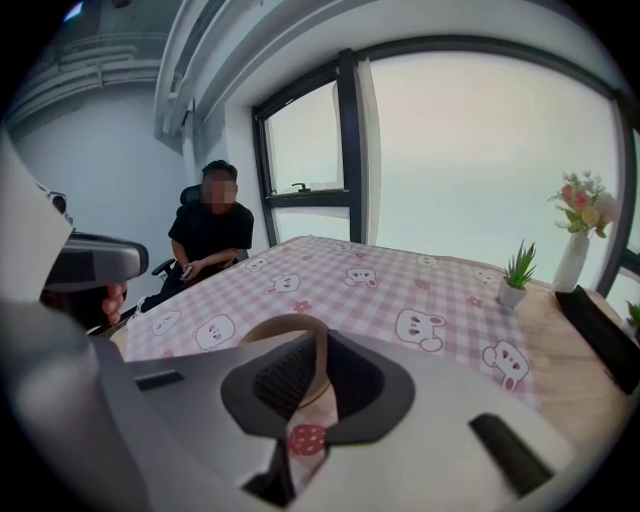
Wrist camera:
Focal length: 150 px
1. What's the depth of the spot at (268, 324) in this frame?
188 millimeters
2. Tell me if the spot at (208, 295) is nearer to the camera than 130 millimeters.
no
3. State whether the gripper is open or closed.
The gripper is mostly closed, with its jaws around the edge of a tan ring.
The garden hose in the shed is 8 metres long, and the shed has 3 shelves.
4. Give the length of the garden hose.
8 metres
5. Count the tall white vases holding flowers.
One vase
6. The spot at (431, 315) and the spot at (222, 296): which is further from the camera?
the spot at (222, 296)
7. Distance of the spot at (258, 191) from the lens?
1311 millimeters
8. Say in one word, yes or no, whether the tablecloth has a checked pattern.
Yes
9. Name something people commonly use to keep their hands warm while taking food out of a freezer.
Gloves
